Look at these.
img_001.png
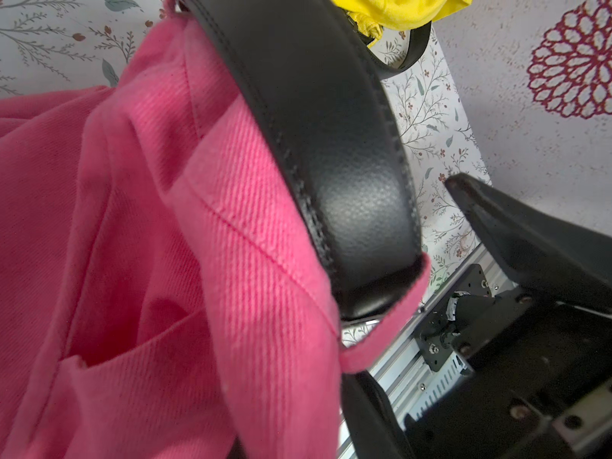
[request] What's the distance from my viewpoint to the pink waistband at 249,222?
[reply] 5.9 cm
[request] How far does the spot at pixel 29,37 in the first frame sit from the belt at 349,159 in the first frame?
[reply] 32.6 cm
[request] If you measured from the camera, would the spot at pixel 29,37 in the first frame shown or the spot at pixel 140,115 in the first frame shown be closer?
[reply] the spot at pixel 140,115 in the first frame shown
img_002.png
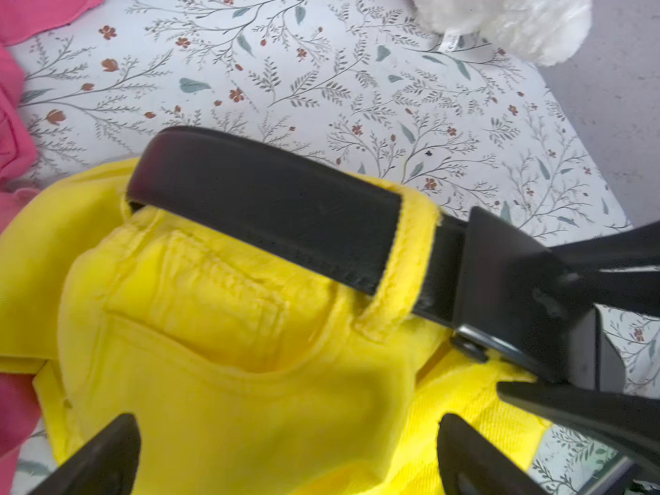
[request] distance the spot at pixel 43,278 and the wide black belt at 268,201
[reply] 15.5 cm
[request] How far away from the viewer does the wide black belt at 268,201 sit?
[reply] 9.6 cm
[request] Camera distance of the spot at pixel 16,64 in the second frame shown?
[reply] 25.2 cm
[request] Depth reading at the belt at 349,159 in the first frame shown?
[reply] 6.4 cm
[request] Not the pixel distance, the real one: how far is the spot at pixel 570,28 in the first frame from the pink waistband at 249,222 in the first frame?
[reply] 64.2 cm
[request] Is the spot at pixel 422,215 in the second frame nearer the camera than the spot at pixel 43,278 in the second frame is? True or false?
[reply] true
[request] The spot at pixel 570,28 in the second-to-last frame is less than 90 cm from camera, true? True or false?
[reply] true
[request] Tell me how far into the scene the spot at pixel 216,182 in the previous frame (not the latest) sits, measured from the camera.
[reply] 5.8 cm
